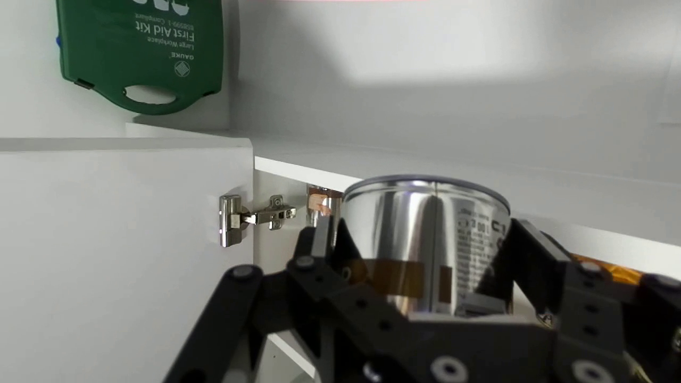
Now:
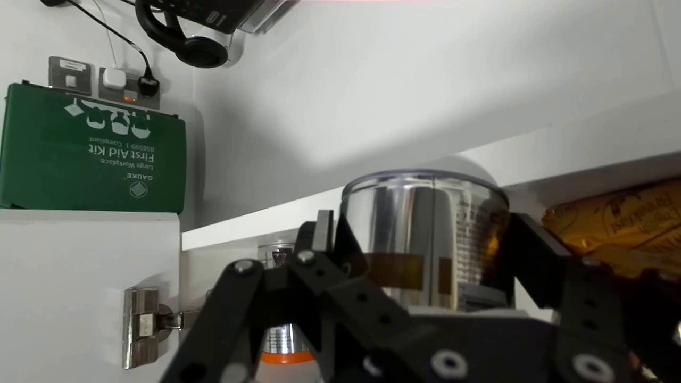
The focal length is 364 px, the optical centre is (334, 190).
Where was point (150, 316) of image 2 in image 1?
[237, 216]
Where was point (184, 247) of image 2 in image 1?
[256, 166]
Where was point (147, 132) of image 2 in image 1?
[186, 8]
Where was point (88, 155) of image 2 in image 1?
[135, 32]
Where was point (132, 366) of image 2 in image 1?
[227, 245]
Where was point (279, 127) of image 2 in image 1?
[319, 28]
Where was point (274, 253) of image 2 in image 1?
hidden
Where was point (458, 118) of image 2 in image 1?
[489, 75]
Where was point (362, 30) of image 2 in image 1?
out of view
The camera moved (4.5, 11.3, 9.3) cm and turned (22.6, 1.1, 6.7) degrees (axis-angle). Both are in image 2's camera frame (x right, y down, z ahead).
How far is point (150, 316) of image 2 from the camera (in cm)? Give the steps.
In image 1: (237, 216)
Lens distortion: small
Corrected for the turn = (237, 216) rotated by (-22.6, -1.1, -6.7) degrees = (230, 387)
Parallax in x = 230 - 150 = 80 px
Pixels from centre = 230 - 334 = -104 px
Depth = (focal length × move right - pixels from centre × move ahead) / parallax = (364 × 4.5 - (-104) × 9.3) / 80 = (1638 - (-967.2)) / 80 = 2605.2 / 80 = 32.6 cm
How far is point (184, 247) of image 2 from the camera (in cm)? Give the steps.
In image 1: (256, 166)
Lens distortion: small
Corrected for the turn = (256, 166) rotated by (-22.6, -1.1, -6.7) degrees = (250, 325)
Parallax in y = 325 - 247 = 78 px
Pixels from centre = 325 - 190 = 135 px
Depth = (focal length × move down - pixels from centre × move ahead) / parallax = (364 × 11.3 - 135 × 9.3) / 78 = (4113.2 - 1255.5) / 78 = 2857.7 / 78 = 36.6 cm
